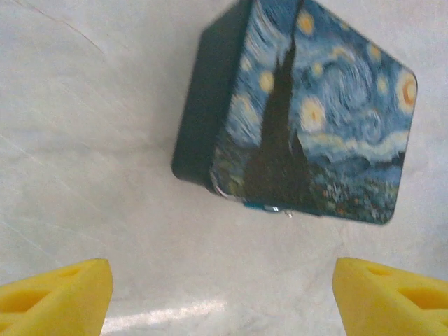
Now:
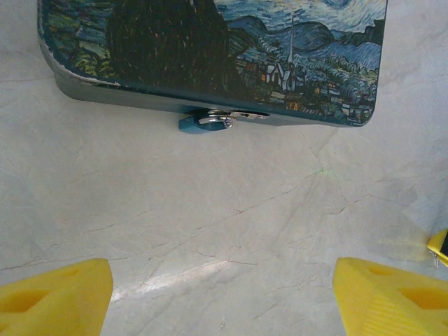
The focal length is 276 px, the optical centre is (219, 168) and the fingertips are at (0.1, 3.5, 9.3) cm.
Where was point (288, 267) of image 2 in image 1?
[306, 325]
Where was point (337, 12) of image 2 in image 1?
[375, 149]
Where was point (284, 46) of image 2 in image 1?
[339, 172]
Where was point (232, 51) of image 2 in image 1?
[308, 177]
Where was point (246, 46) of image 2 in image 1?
[316, 173]
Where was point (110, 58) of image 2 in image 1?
[243, 184]
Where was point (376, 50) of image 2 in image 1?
[398, 172]
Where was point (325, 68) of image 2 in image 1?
[363, 186]
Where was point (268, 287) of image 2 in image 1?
out of view
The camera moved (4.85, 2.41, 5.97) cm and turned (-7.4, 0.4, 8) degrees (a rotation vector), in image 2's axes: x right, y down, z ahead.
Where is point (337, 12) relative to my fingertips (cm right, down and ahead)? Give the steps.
Match in image 1: (375, 149)
Lens distortion: small
Corrected for the turn = (375, 149) rotated by (7.4, -0.4, -8) degrees = (369, 91)
Shift in y = 91 − 12 = 79 px
Pixels from centre = 91 − 168 = -77 px
Depth = (focal length × move down − pixels from centre × move ahead) / shift = (276 × 2.41 − (-77) × 5.97) / 79 = (665.16 − (-459.69)) / 79 = 1124.85 / 79 = 14.2 cm
Right of the camera = (x − centre x) × depth / focal length = (337 − 219) × 14.2 / 276 = 6.1 cm
Down from the camera = (y − centre y) × depth / focal length = (12 − 168) × 14.2 / 276 = -8.0 cm
From the fingertips = (right, down, depth) − fingertips = (6.1, -8.0, 14.2) − (0.1, 3.5, 9.3) = (6.0, -11.5, 4.9) cm
Between the fingers? no
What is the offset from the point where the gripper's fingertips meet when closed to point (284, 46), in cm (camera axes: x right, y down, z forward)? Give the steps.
Match in image 1: (339, 172)
Lens distortion: small
Corrected for the turn = (339, 172) rotated by (7.4, -0.4, -8) degrees = (335, 120)
Shift in y = 120 − 46 = 74 px
Pixels from centre = 120 − 168 = -48 px
Depth = (focal length × move down − pixels from centre × move ahead) / shift = (276 × 2.41 − (-48) × 5.97) / 74 = (665.16 − (-286.56)) / 74 = 951.72 / 74 = 12.9 cm
Right of the camera = (x − centre x) × depth / focal length = (284 − 219) × 12.9 / 276 = 3.0 cm
Down from the camera = (y − centre y) × depth / focal length = (46 − 168) × 12.9 / 276 = -5.7 cm
From the fingertips = (right, down, depth) − fingertips = (3.0, -5.7, 12.9) − (0.1, 3.5, 9.3) = (2.9, -9.2, 3.6) cm
Between the fingers? no
